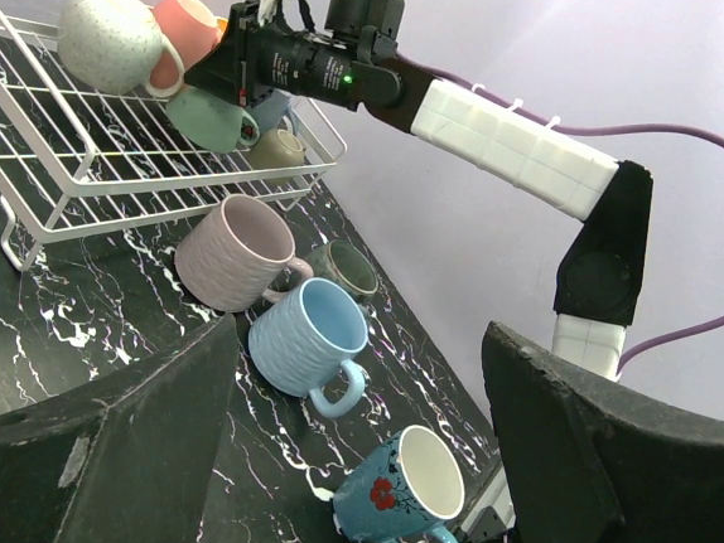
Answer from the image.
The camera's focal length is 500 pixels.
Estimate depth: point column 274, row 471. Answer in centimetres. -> Point column 274, row 471 sits about 44.2 centimetres away.
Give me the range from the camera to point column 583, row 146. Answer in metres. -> 0.406 metres or so.
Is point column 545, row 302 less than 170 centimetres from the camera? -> yep
